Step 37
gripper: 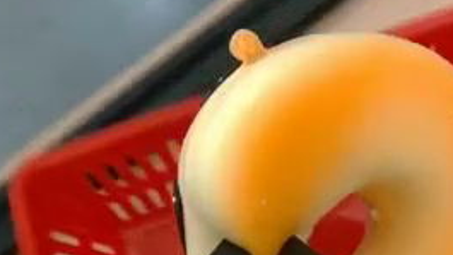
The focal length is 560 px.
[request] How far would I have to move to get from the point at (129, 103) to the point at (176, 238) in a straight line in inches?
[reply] ~2.3 inches
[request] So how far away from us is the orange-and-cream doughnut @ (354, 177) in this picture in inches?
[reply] ~4.5 inches
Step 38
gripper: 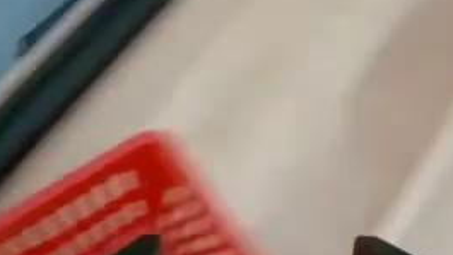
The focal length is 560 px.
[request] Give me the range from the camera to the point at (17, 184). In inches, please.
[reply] ~9.6 inches
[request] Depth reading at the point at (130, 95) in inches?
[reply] ~10.5 inches
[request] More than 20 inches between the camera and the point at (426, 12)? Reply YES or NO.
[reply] NO
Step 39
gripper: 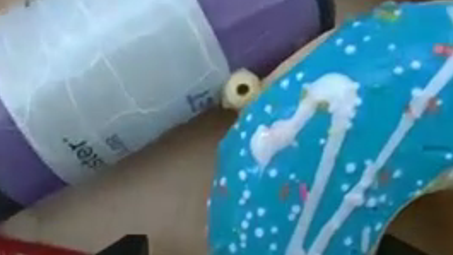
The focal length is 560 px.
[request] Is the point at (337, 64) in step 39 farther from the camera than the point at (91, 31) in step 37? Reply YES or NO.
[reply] NO
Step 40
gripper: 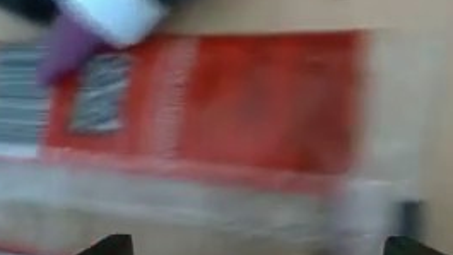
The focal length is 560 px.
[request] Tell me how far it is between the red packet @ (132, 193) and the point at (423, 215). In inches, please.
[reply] ~3.2 inches
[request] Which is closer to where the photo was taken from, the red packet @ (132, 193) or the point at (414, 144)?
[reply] The point at (414, 144)
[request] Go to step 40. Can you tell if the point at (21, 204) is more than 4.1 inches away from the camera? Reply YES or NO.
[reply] YES
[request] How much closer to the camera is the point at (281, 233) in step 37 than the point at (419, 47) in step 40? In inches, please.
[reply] 1.6 inches
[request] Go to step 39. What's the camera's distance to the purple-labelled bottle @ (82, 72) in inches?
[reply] ~3.9 inches
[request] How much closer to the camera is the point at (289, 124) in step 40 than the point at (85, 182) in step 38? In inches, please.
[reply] 1.5 inches
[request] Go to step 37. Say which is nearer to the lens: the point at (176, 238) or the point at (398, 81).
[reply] The point at (398, 81)
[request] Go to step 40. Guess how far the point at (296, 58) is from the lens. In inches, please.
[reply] ~6.0 inches
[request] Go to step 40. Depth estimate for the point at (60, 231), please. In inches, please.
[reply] ~6.8 inches
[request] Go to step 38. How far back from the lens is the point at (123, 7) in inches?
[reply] ~11.2 inches
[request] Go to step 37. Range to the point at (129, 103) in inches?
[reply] ~8.9 inches
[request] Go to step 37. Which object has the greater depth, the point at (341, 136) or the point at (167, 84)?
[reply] The point at (167, 84)
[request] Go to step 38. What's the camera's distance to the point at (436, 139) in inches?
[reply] ~10.6 inches
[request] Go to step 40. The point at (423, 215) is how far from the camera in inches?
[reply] ~5.4 inches
